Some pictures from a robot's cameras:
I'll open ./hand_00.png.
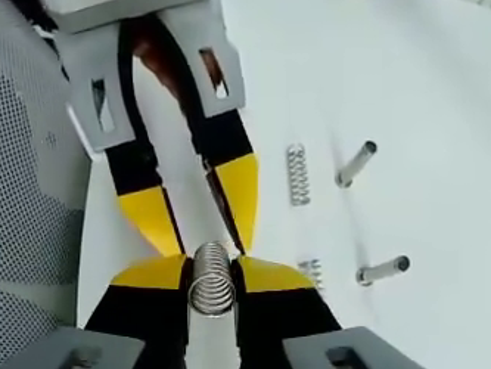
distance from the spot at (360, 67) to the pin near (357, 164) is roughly one hundred ninety-four millimetres
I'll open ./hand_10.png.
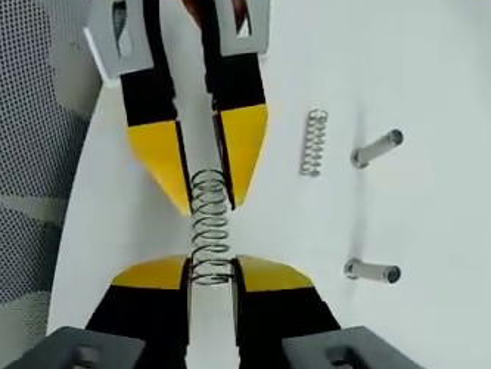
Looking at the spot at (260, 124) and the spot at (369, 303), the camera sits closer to the spot at (260, 124).
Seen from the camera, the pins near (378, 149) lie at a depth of two hundred nineteen millimetres.
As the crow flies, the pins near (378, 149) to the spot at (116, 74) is one hundred eighty-six millimetres.
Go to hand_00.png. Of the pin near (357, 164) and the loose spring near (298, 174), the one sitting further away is the loose spring.
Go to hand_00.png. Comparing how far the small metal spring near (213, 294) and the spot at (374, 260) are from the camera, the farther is the spot at (374, 260).
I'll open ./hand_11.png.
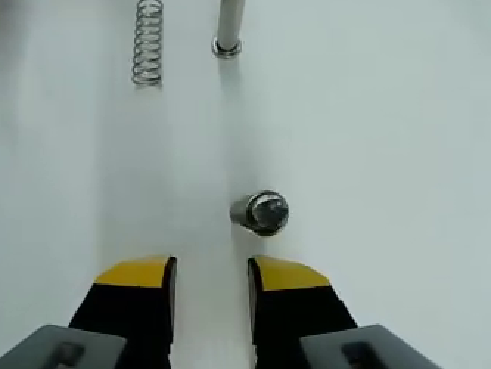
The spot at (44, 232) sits one hundred thirty-eight millimetres from the camera.
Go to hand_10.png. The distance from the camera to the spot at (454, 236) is two hundred fifty-nine millimetres.
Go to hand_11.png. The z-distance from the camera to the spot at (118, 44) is one hundred sixty-two millimetres.
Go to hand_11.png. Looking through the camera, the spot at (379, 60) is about one hundred ninety-one millimetres away.
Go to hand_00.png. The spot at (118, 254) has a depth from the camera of two hundred twenty-nine millimetres.
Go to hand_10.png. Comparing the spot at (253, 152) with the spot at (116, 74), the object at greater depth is the spot at (253, 152).
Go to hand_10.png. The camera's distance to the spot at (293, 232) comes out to two hundred thirty-five millimetres.
